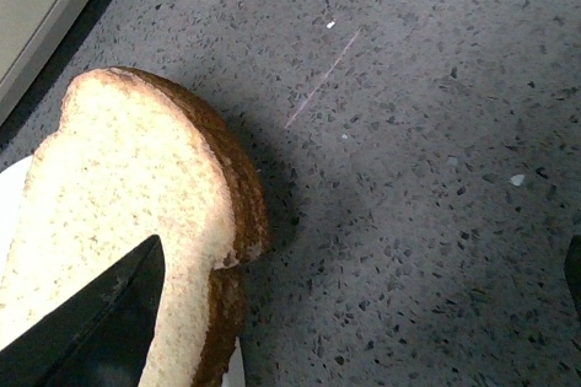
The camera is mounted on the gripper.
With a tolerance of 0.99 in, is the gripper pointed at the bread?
no
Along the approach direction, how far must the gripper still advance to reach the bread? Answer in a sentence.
Depth-wise, along the approach, the bread lies in front of the fingers by 1.8 in.
